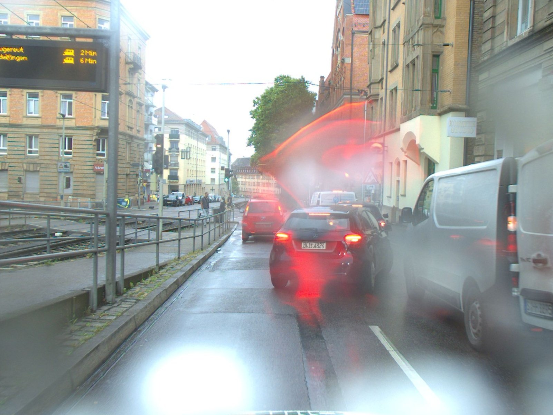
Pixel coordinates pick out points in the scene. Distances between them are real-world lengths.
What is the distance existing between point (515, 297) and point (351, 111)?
5576cm

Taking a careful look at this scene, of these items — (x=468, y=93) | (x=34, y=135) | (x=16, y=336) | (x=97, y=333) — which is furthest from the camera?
(x=34, y=135)

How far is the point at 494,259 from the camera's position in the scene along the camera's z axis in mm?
5532

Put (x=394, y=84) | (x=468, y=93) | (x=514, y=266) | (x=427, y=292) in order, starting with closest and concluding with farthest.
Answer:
(x=514, y=266)
(x=427, y=292)
(x=468, y=93)
(x=394, y=84)

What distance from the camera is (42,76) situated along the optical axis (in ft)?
22.2

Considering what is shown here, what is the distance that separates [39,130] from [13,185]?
5.66m

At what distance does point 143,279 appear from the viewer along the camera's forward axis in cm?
901

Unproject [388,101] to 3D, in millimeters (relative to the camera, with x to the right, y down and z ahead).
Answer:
(6711, -6026, 33484)

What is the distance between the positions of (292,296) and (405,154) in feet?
61.0

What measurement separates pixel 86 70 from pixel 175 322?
3.16 metres

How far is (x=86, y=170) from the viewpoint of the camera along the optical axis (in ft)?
177

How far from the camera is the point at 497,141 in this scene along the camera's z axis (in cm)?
1765

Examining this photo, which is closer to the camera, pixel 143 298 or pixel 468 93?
pixel 143 298

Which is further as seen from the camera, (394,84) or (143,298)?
(394,84)

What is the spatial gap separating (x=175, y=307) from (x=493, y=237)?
14.7 ft

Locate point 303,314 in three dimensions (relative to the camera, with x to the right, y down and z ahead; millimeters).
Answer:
(360, 1377, 7520)

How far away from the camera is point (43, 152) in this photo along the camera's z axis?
5383 cm

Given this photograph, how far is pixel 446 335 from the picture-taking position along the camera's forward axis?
6.65 metres

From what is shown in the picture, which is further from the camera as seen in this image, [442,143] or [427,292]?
[442,143]

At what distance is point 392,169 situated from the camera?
32936mm

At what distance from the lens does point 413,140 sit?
25104mm

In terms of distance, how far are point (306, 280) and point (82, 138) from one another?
49084mm

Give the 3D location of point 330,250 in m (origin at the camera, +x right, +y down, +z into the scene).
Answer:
(0.88, 0.66, 9.03)
